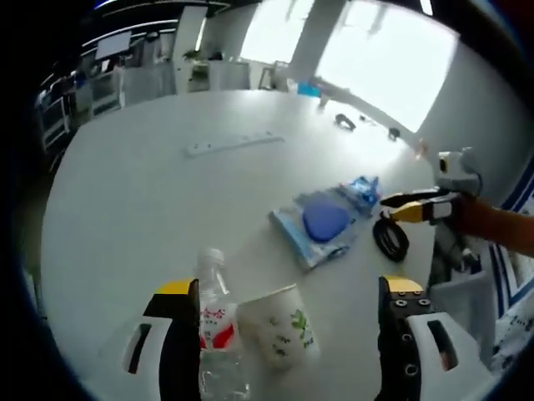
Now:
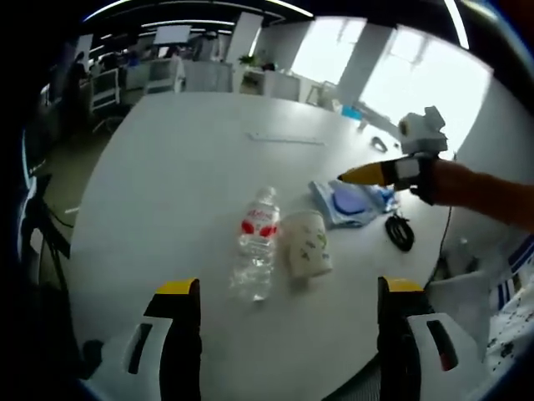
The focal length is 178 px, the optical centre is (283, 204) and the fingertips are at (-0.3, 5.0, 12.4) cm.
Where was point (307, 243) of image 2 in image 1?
[279, 338]
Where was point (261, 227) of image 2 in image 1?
[214, 335]
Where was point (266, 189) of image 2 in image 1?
[211, 259]
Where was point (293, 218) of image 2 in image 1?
[253, 306]
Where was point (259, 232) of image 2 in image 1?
[213, 343]
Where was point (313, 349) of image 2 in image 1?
out of view
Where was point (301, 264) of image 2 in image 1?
[277, 359]
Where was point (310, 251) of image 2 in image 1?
[286, 346]
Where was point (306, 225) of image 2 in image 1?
[273, 316]
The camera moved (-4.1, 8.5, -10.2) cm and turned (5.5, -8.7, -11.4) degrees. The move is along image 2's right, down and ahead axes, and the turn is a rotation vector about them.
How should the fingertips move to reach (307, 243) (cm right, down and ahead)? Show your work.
Same point in image 1: (279, 338)
Lens distortion: too large to triangulate
Estimated depth: about 22.2 cm
Right of the camera = (x - centre x) * depth / focal length = (307 - 283) * 22.2 / 178 = 3.0 cm
Down from the camera = (y - centre y) * depth / focal length = (243 - 204) * 22.2 / 178 = 4.9 cm
From the fingertips = (right, down, depth) - fingertips = (3.0, 4.9, 22.2) - (-0.3, 5.0, 12.4) = (3.3, -0.1, 9.8) cm
Between the fingers? no
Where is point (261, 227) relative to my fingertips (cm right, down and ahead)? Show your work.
Same point in image 1: (214, 335)
Lens distortion: too large to triangulate
Estimated depth: about 21.7 cm
Right of the camera = (x - centre x) * depth / focal length = (261 - 283) * 21.7 / 178 = -2.7 cm
Down from the camera = (y - centre y) * depth / focal length = (227 - 204) * 21.7 / 178 = 2.8 cm
From the fingertips = (right, down, depth) - fingertips = (-2.7, 2.8, 21.7) - (-0.3, 5.0, 12.4) = (-2.4, -2.2, 9.3) cm
Between the fingers? no
